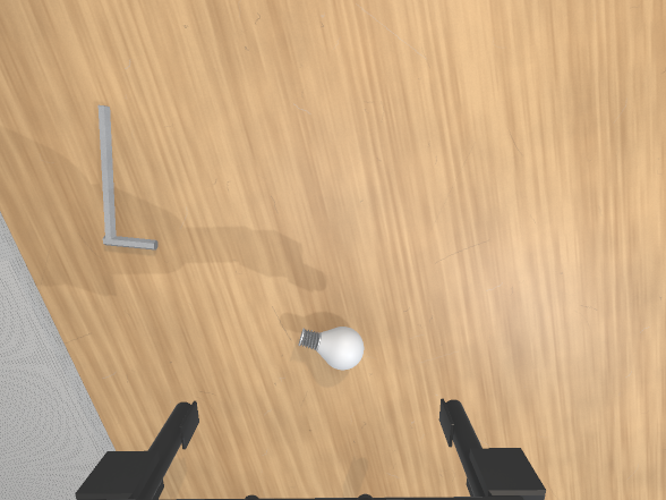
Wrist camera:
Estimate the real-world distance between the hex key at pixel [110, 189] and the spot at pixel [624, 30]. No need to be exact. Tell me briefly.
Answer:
Roughly 301 millimetres in a straight line.
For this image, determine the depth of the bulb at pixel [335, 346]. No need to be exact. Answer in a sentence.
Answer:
It's about 219 millimetres away.
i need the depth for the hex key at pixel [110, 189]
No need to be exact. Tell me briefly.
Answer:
Depth: 216 millimetres.
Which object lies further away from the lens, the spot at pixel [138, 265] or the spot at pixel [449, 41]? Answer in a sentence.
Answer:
I'd go with the spot at pixel [138, 265].
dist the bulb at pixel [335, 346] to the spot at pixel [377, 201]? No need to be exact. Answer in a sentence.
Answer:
It's about 91 millimetres.
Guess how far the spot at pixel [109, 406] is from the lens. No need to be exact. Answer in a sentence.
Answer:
The spot at pixel [109, 406] sits about 256 millimetres away.
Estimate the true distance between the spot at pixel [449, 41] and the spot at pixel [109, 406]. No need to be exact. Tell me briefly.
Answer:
About 317 millimetres apart.
